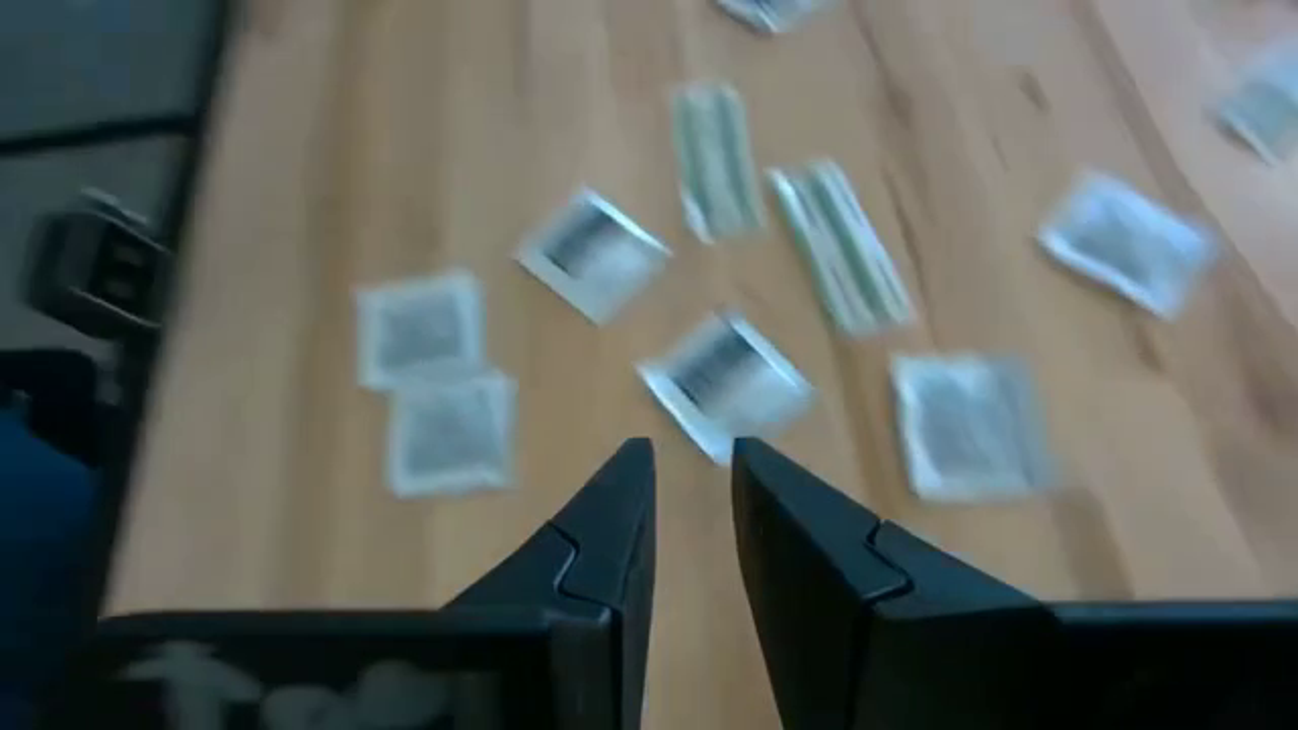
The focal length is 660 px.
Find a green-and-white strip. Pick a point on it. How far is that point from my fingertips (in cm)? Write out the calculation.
Where the fingertips would meet: at (710, 473), depth ≈ 10.9 cm
Green-and-white strip: at (862, 290), depth ≈ 29.5 cm
Ahead = object depth − fingertip depth = 29.5 − 10.9 = 18.6 cm
Right of the fingertips ≈ 8.6 cm
Down from the fingertips ≈ -4.9 cm
Distance = √(ahead² + right² + down²) = √(18.6² + 8.6² + (-4.9)²) = 21.1 cm
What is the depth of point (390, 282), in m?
0.323
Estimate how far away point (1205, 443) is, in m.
0.255
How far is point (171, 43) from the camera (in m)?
1.652
